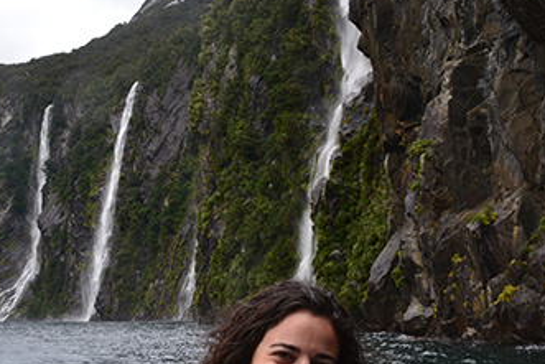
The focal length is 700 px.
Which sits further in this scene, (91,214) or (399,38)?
(91,214)

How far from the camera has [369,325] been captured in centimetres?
3096

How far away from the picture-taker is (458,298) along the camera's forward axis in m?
24.1

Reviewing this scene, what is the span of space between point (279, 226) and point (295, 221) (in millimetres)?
2049

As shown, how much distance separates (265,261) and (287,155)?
7707 millimetres

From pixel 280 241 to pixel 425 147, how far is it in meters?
19.5

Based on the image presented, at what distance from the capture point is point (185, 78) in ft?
267

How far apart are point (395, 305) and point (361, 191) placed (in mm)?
8739

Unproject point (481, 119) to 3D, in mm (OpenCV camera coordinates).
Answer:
(7581, -2264, 25293)

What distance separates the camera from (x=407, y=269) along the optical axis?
1087 inches

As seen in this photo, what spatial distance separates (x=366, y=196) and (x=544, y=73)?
1465 cm

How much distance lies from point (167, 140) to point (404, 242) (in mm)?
53199

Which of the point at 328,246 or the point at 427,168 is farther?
the point at 328,246

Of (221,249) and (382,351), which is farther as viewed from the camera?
(221,249)

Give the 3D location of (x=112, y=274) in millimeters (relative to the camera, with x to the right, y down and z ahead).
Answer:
(-16938, 9842, 75222)

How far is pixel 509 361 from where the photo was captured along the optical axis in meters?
16.1

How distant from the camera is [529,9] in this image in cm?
2186

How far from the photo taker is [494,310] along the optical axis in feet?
71.2

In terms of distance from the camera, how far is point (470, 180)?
83.5 feet

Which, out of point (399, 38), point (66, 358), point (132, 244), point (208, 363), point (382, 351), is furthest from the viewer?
point (132, 244)

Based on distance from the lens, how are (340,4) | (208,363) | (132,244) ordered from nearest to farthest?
(208,363) → (340,4) → (132,244)

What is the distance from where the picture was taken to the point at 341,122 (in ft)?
131

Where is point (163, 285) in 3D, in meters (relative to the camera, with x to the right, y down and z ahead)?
(-10.52, 10.09, 68.34)
